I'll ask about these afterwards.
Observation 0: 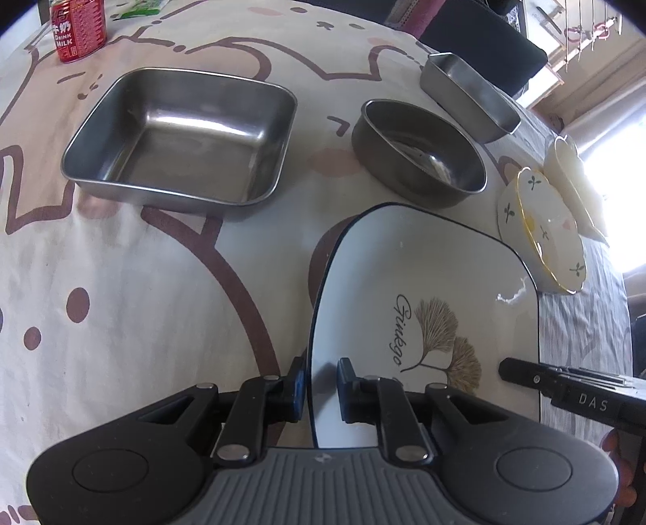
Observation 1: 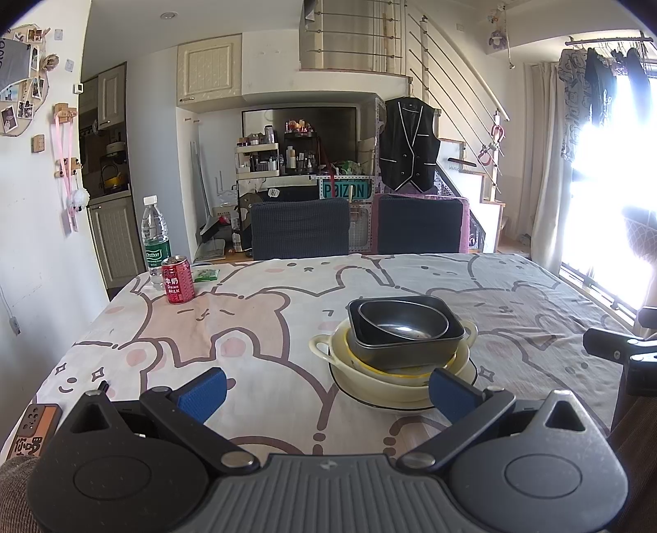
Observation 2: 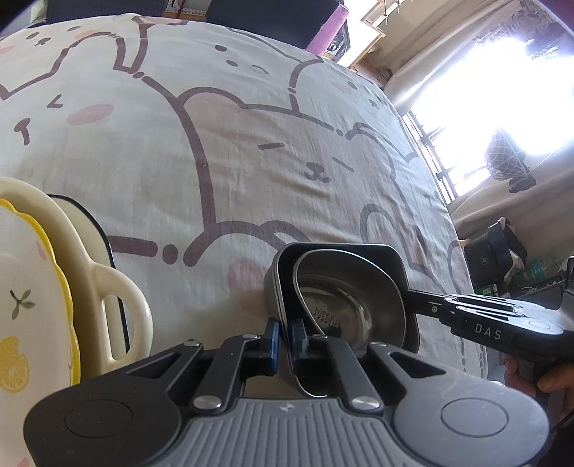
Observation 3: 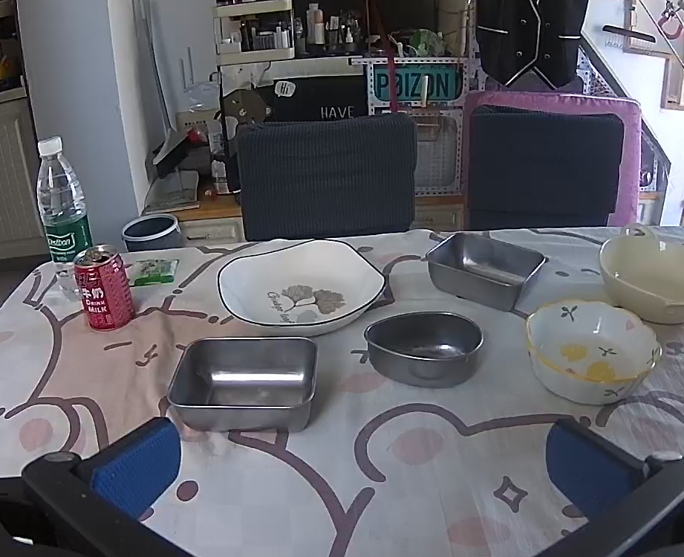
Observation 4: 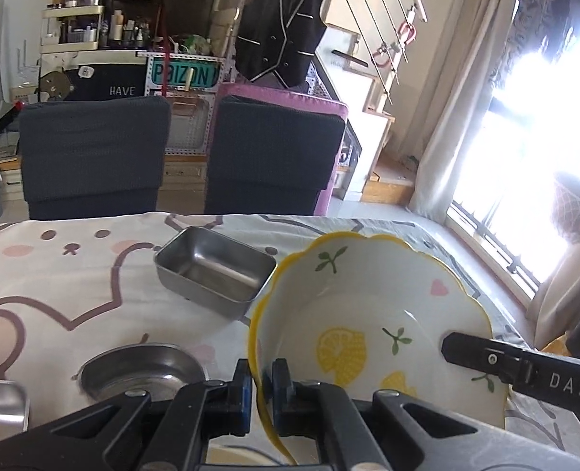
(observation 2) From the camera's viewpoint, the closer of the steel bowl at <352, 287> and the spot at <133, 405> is the spot at <133, 405>.
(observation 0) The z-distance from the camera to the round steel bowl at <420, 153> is 24.9 centimetres.
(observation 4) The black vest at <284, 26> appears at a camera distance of 170.2 centimetres.
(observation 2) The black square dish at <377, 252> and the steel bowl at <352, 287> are 3.8 centimetres apart.
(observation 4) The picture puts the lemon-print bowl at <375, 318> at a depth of 19.9 centimetres.
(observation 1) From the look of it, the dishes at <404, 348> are 33.4 centimetres from the camera.
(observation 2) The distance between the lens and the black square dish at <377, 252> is 22.1 centimetres.
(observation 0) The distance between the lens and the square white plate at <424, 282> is 21.2 centimetres.
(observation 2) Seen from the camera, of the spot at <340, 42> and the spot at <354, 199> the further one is the spot at <340, 42>.
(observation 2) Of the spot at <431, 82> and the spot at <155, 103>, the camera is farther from the spot at <431, 82>.
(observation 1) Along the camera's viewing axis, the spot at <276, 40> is 155.0 centimetres out.
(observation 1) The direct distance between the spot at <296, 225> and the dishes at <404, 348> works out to 92.4 centimetres.
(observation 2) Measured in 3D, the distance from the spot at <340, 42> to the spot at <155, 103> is 222.4 centimetres.
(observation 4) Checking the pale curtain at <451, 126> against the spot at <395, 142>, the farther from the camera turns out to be the spot at <395, 142>.
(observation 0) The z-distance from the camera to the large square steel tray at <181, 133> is 19.0 centimetres.
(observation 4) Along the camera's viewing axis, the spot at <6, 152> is 162.4 centimetres out.
